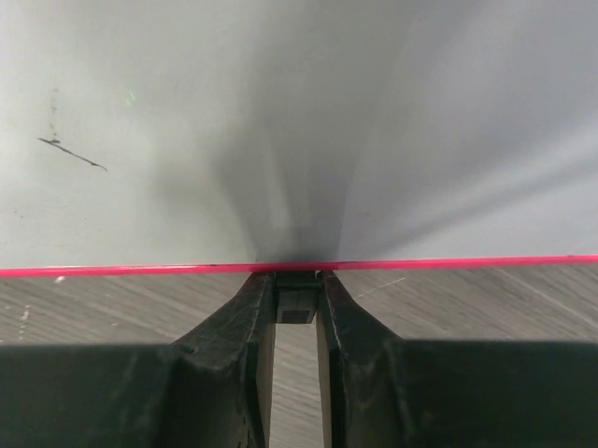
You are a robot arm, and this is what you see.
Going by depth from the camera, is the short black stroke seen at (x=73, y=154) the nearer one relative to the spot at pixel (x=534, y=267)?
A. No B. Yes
B
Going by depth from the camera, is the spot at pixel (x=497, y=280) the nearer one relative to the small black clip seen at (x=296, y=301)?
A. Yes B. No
B
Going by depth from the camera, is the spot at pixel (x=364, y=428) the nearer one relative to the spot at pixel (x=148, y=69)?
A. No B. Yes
B
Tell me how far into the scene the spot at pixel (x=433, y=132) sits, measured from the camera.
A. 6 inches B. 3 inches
A
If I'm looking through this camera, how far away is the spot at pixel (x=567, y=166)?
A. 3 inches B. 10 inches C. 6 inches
C
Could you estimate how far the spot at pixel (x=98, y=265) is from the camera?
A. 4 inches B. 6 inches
B
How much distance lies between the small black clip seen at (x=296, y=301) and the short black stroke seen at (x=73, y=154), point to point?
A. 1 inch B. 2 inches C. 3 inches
C
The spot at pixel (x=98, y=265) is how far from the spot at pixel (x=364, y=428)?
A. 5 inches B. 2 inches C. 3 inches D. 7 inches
A
